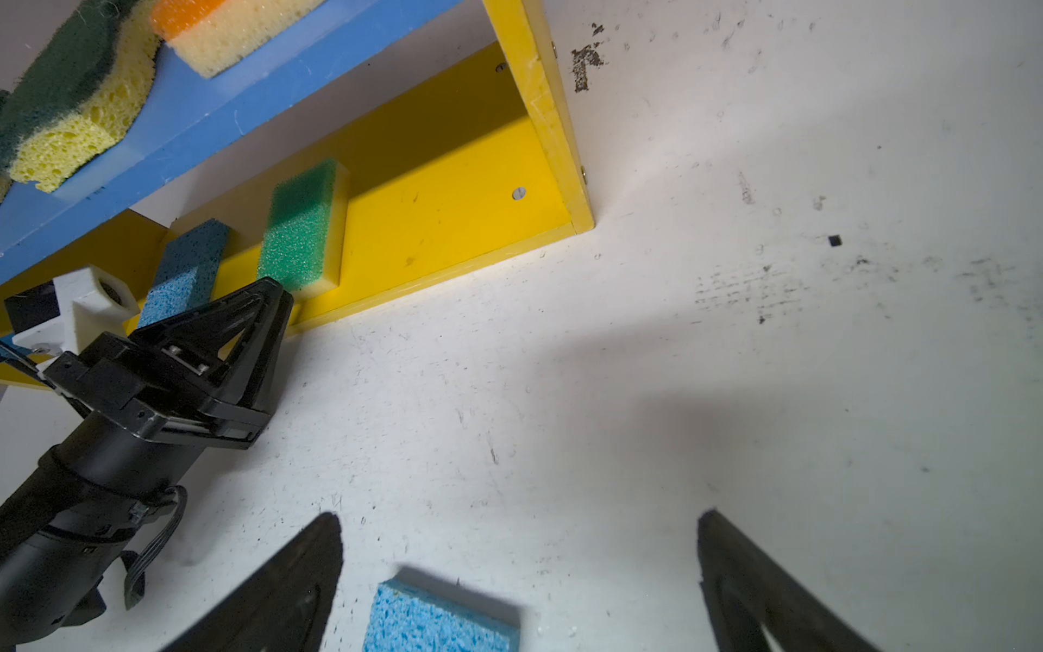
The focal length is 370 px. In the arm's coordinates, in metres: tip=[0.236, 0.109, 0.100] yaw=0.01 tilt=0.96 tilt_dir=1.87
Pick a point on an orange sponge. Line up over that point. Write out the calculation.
Orange sponge: at (212, 30)
Going straight down, the gripper lands at: (592, 515)
Offset right in the picture ≈ -0.092 m
Offset up in the picture ≈ 0.153 m
Picture right, in the arm's axes = (cos(yaw), sin(yaw)) = (cos(0.01), sin(0.01)) = (1.000, 0.010)
Picture up, in the arm's axes = (-sin(yaw), cos(yaw)) = (-0.010, 1.000)
Move = offset right × picture right + offset up × picture up = -0.092 × (1.000, 0.010) + 0.153 × (-0.010, 1.000) = (-0.094, 0.152) m
Target = tip + move = (0.236, 0.109) + (-0.094, 0.152) = (0.142, 0.261) m
Length of the move = √((-0.094)² + 0.152²) = 0.179 m
Lined up before the move (within 0.02 m)? 0.179 ≥ 0.02, so no
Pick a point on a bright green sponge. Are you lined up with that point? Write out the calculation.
Bright green sponge: at (302, 248)
Going straight down, the gripper lands at: (592, 515)
Offset right in the picture ≈ -0.200 m
Offset up in the picture ≈ 0.172 m
Picture right, in the arm's axes = (cos(yaw), sin(yaw)) = (cos(0.01), sin(0.01)) = (1.000, 0.010)
Picture up, in the arm's axes = (-sin(yaw), cos(yaw)) = (-0.010, 1.000)
Move = offset right × picture right + offset up × picture up = -0.200 × (1.000, 0.010) + 0.172 × (-0.010, 1.000) = (-0.202, 0.170) m
Target = tip + move = (0.236, 0.109) + (-0.202, 0.170) = (0.034, 0.279) m
Length of the move = √((-0.202)² + 0.170²) = 0.264 m
Lined up (within 0.02 m)? 0.264 ≥ 0.02, so no
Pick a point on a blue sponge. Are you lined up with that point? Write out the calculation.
Blue sponge: at (414, 621)
Going straight down, the gripper lands at: (592, 515)
Offset right in the picture ≈ -0.085 m
Offset up in the picture ≈ -0.041 m
Picture right, in the arm's axes = (cos(yaw), sin(yaw)) = (cos(0.01), sin(0.01)) = (1.000, 0.010)
Picture up, in the arm's axes = (-sin(yaw), cos(yaw)) = (-0.010, 1.000)
Move = offset right × picture right + offset up × picture up = -0.085 × (1.000, 0.010) + (-0.041) × (-0.010, 1.000) = (-0.085, -0.042) m
Target = tip + move = (0.236, 0.109) + (-0.085, -0.042) = (0.151, 0.067) m
Length of the move = √((-0.085)² + (-0.042)²) = 0.095 m
Lined up (within 0.02 m)? 0.095 ≥ 0.02, so no
